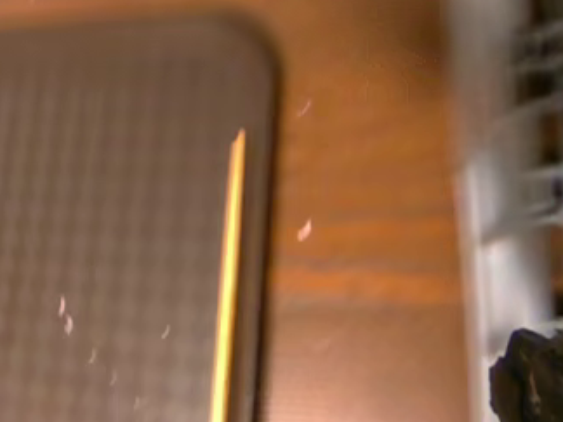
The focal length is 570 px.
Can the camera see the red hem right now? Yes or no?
No
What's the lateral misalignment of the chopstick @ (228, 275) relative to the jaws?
Right: 0.8 cm
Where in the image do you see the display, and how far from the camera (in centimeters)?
No display visible
